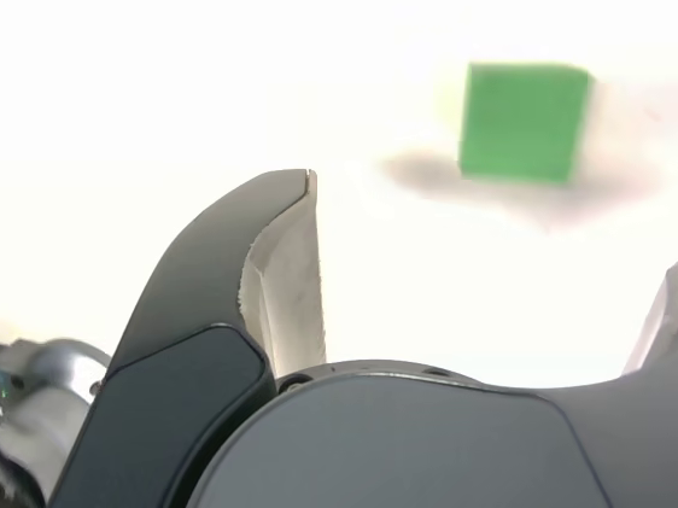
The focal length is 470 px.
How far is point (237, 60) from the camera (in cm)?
23.2
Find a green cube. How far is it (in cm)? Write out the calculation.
Pixel: (525, 122)
Edges: (463, 116), (584, 127)
Size in pixels = sqrt((584 - 463)^2 + (127 - 116)^2) = 121 px
True size ≈ 5.2 cm
Distance from the camera = focal length * true size / size in pixels = 470 * 5.2 / 121 = 20.2 cm
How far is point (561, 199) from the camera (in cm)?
21.8
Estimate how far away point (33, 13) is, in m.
0.252
